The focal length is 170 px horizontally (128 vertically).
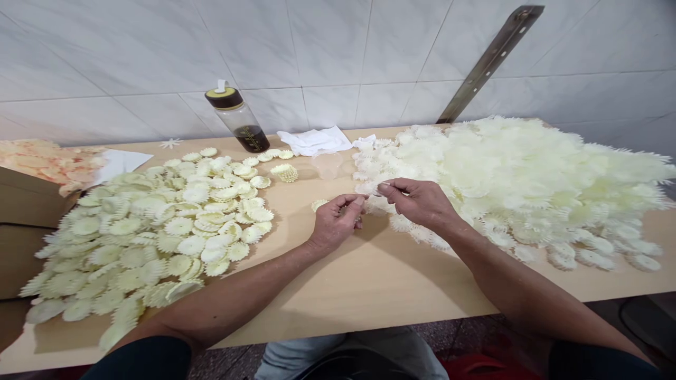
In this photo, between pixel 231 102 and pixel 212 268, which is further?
pixel 231 102

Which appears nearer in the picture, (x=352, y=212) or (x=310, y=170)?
(x=352, y=212)

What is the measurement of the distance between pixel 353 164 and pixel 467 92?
0.419 m

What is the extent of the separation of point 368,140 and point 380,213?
0.947 feet

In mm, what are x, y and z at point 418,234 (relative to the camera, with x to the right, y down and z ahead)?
(169, 117, 331)

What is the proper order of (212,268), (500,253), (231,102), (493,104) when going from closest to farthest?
(500,253)
(212,268)
(231,102)
(493,104)

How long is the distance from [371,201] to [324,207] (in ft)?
0.401

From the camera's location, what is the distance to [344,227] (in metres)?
0.254

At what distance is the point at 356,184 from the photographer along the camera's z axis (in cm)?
40.4

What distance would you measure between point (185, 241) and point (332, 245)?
0.841 ft

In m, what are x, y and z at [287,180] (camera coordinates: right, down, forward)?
(-0.109, -0.031, 0.400)

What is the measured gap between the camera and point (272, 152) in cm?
45.3

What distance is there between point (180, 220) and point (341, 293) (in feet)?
1.067

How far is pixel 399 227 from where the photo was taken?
0.336 metres

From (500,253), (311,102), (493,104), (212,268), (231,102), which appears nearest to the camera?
(500,253)

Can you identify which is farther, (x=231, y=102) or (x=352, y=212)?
(x=231, y=102)

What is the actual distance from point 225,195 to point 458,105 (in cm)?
71.4

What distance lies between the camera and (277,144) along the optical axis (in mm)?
493

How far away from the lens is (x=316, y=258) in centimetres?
25.9

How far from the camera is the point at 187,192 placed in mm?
325

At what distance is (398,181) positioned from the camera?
26.7 cm

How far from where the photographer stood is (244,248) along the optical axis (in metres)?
0.313

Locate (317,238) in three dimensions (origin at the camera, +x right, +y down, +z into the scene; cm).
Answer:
(-2.4, 10.2, 26.4)
